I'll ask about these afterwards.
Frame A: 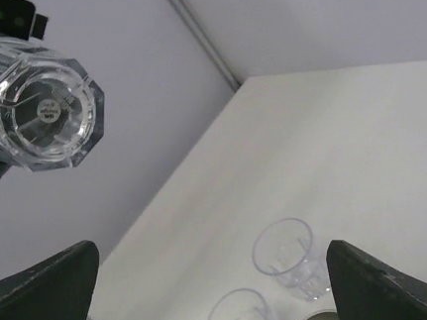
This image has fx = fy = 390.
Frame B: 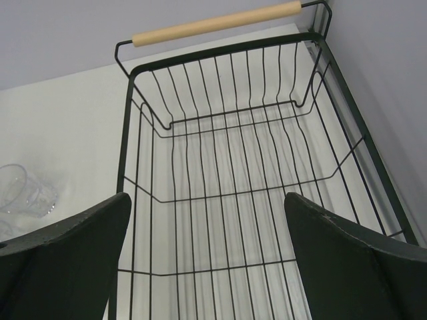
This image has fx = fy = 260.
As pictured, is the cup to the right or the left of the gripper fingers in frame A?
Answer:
right
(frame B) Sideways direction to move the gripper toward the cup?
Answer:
left
